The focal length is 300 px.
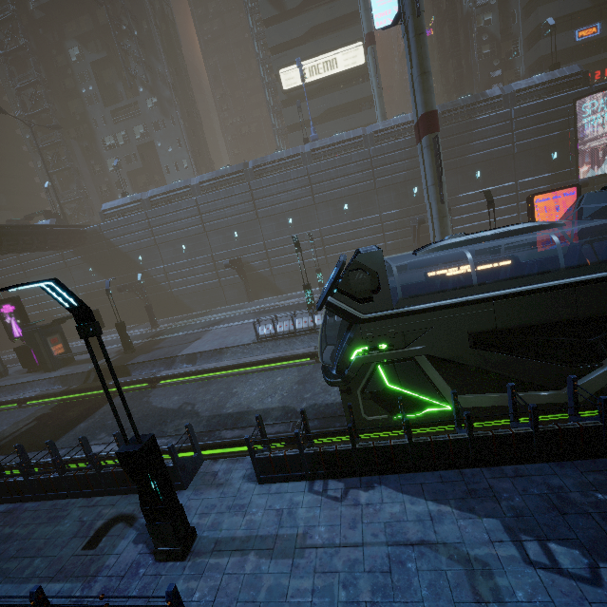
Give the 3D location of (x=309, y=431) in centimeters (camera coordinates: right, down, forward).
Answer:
(14, 326, 772)

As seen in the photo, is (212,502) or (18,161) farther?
(18,161)

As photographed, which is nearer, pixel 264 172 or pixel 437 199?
pixel 437 199

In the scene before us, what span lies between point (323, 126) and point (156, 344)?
32902mm

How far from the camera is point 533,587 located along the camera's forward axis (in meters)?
4.26

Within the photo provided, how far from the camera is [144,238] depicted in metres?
33.6

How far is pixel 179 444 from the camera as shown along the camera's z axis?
10.4 metres

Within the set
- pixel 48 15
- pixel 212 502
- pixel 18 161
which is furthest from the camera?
pixel 18 161

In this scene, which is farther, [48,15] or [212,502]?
[48,15]

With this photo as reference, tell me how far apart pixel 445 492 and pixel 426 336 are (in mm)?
3198

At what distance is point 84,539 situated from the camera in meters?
6.89

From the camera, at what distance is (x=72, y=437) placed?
1424cm

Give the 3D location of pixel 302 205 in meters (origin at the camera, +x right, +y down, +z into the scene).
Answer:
(-0.11, -9.74, 30.27)

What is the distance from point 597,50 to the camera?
31.8 metres

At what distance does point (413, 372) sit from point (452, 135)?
27463 millimetres

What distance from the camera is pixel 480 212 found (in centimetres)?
2815

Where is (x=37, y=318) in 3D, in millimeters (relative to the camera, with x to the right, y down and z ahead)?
(-33619, 1920, 38444)

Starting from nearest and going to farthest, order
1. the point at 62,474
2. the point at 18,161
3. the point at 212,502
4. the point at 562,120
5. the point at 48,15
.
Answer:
the point at 212,502 < the point at 62,474 < the point at 562,120 < the point at 48,15 < the point at 18,161

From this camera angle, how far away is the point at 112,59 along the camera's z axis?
44.0 metres

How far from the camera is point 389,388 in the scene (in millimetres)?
8111

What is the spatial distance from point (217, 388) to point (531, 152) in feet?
105

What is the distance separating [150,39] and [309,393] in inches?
2106

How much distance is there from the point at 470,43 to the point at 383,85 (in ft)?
135
